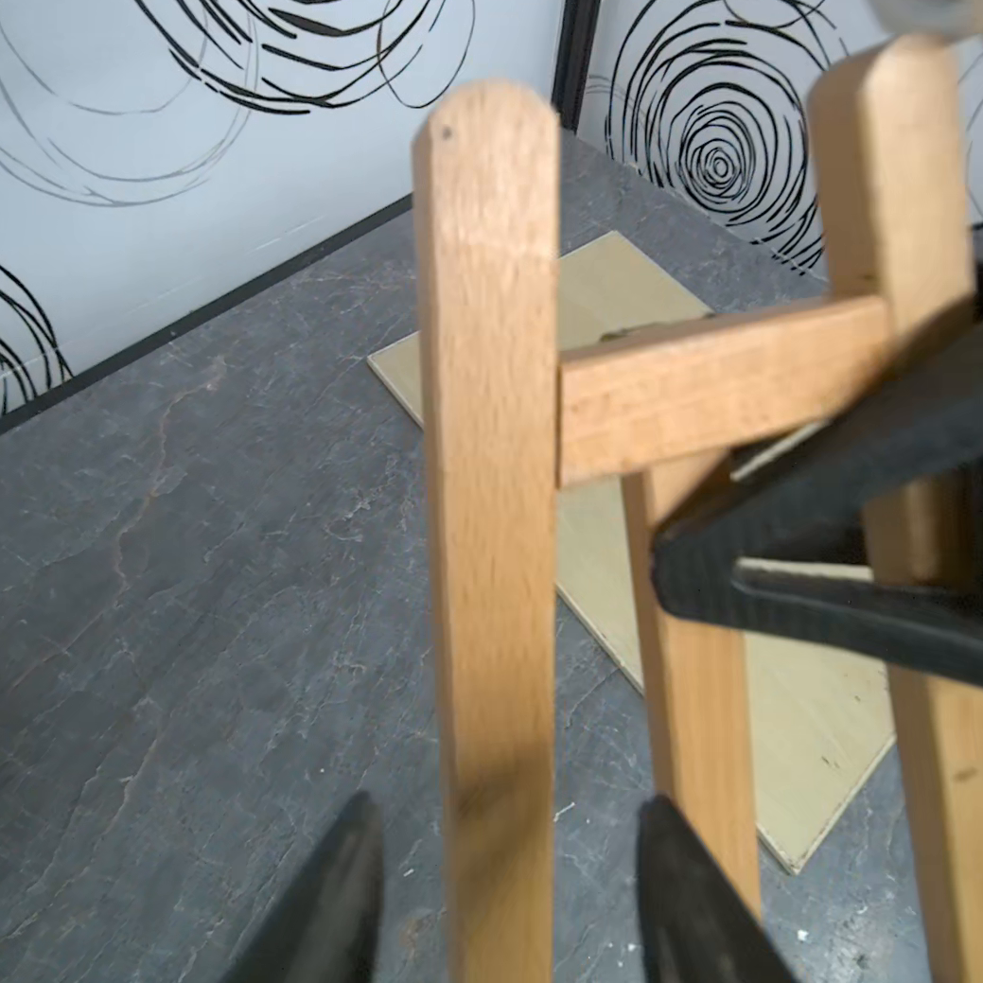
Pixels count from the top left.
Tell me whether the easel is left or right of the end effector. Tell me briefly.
Right for the easel.
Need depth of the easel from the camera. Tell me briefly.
Around 101 millimetres.
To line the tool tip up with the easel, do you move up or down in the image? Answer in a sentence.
I'd say up.
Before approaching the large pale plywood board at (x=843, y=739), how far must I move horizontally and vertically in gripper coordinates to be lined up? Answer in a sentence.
You'd move 210 millimetres right and 244 millimetres down.
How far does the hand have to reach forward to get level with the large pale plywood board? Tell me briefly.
Something like 221 millimetres.
